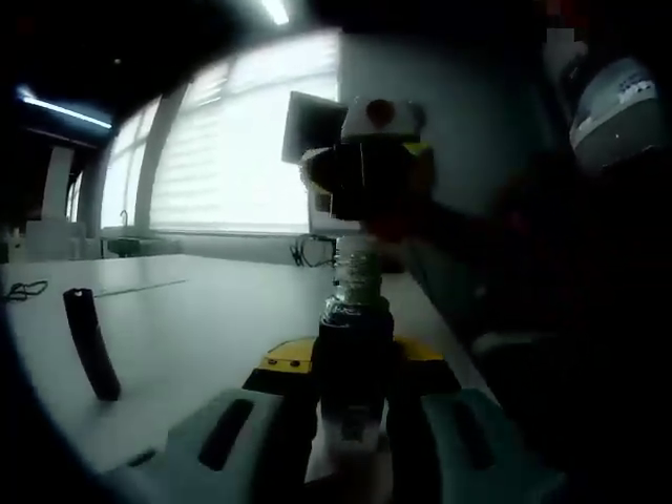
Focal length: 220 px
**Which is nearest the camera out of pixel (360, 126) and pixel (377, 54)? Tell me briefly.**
Comparing pixel (360, 126) with pixel (377, 54), the nearer to the camera is pixel (360, 126).

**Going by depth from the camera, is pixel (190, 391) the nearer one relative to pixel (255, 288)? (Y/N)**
Y.

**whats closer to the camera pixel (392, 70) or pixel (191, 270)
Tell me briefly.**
The nearer to the camera, of pixel (392, 70) and pixel (191, 270), is pixel (191, 270).

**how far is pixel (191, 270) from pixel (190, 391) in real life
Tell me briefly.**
From pixel (190, 391) to pixel (191, 270) it is 65.6 cm.

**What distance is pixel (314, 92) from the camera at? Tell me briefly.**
Relative to the camera, pixel (314, 92) sits at a depth of 133.5 cm.

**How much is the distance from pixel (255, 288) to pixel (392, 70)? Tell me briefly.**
distance from pixel (255, 288) to pixel (392, 70) is roughly 164.6 cm

